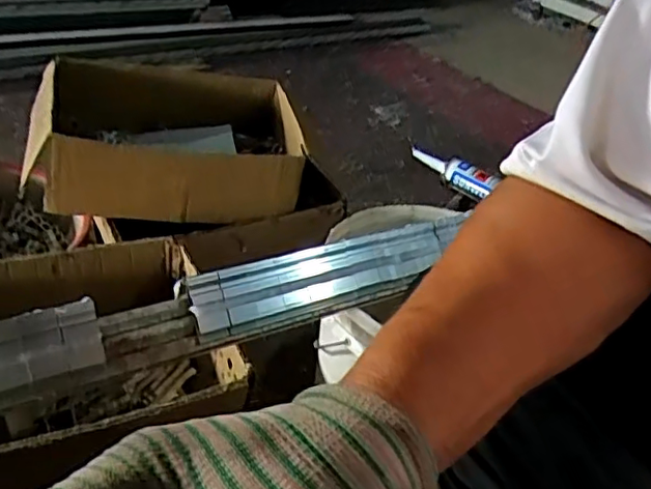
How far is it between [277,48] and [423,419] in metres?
2.217

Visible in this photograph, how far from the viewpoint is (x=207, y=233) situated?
3.126ft

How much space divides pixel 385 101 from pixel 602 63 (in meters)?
1.784

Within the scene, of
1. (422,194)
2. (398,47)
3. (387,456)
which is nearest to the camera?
(387,456)

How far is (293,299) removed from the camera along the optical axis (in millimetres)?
596

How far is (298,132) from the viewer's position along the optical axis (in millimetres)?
1062

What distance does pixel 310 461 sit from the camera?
18.5 cm

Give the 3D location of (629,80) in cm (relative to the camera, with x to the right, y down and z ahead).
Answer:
(14.3, -7.7, 29.8)

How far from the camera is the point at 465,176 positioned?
1.020 metres

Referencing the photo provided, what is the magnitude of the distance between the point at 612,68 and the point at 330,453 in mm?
224

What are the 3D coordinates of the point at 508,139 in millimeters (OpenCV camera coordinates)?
(583, -335, 2023)

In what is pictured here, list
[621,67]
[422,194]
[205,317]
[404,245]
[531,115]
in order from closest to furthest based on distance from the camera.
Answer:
[621,67]
[205,317]
[404,245]
[422,194]
[531,115]

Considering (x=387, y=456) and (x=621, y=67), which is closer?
(x=387, y=456)

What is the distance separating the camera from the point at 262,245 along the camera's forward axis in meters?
1.030

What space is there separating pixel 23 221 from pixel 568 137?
3.155ft

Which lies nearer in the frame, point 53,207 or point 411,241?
point 411,241

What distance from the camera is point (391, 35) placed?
2639 millimetres

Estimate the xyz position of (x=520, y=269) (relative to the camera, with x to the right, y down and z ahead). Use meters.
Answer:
(0.089, 0.012, 0.288)

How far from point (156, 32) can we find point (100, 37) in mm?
196

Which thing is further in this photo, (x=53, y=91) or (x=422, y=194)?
(x=422, y=194)

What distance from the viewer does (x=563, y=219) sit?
314mm

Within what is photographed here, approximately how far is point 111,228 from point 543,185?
0.765 meters

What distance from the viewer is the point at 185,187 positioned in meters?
0.946
